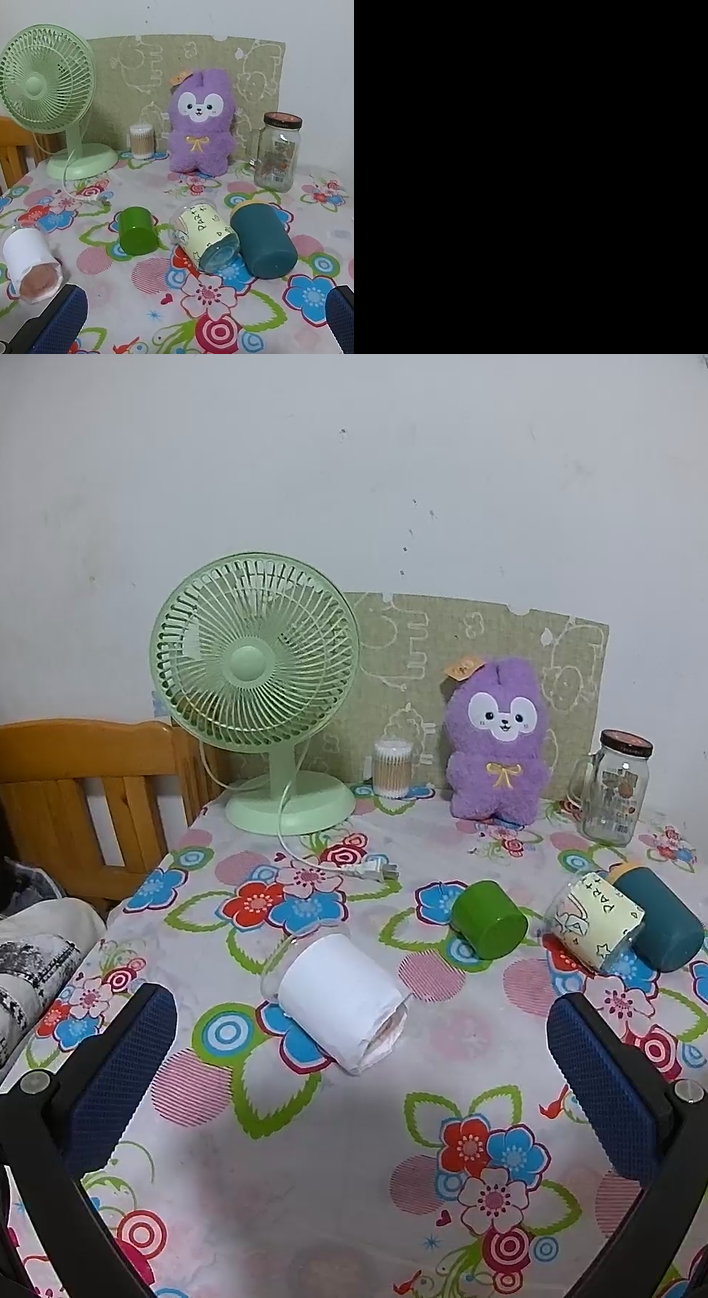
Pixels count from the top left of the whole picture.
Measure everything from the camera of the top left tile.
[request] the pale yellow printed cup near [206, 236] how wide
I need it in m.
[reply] about 0.059 metres
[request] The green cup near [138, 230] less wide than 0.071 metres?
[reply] yes
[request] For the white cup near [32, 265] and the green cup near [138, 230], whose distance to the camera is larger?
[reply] the green cup
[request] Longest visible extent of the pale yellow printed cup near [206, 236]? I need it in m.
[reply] about 0.088 metres
